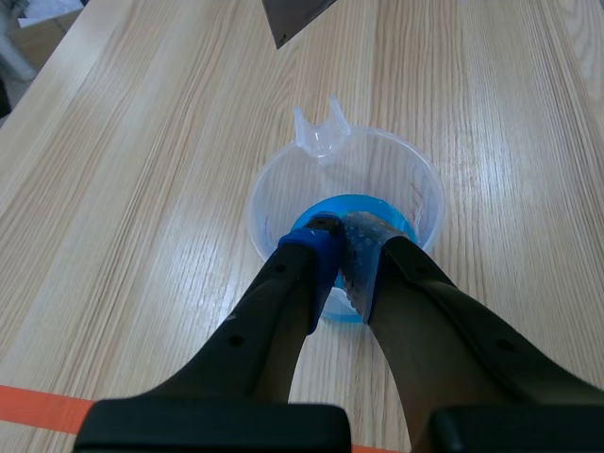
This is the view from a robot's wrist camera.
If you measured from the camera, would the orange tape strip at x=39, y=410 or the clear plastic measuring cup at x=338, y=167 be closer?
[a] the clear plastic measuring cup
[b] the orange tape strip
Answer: a
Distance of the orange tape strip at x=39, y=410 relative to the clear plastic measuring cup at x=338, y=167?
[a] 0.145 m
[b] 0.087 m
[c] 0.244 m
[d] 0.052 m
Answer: c
